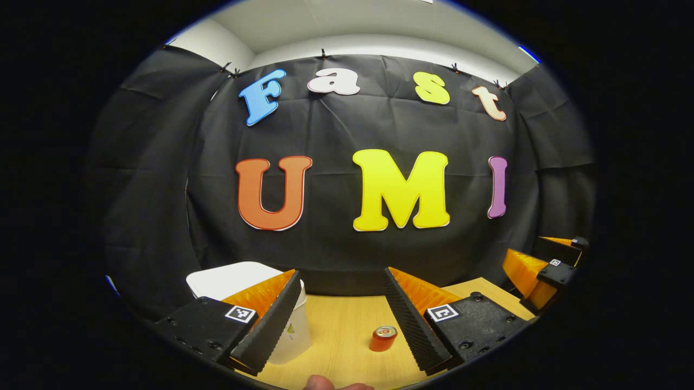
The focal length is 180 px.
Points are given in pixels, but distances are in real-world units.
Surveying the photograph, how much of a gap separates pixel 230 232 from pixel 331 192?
1.424ft

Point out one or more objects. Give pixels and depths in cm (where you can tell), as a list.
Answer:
- red pop can [383, 338]
- wooden desktop [347, 319]: 46.3 cm
- white desktop bin [293, 333]

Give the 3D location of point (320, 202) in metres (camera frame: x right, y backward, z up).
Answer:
(-0.088, -0.572, -0.009)

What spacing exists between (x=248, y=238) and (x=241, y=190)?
20.7cm

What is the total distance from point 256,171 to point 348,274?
545mm

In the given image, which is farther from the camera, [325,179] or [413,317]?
[325,179]

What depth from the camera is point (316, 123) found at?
60.3cm

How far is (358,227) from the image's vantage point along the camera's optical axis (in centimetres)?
55.2

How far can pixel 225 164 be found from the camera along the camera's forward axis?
581 millimetres

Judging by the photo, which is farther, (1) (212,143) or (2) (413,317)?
(1) (212,143)

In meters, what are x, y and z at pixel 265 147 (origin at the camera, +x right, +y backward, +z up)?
(-0.322, -0.605, 0.235)

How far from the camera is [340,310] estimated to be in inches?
20.42

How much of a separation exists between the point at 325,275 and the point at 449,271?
484 mm

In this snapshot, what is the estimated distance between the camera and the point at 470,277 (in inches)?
21.80

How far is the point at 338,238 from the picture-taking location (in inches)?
21.96

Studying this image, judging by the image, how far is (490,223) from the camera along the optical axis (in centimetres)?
52.3

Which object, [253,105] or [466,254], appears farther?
[253,105]

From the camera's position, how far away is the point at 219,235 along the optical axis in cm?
54.8
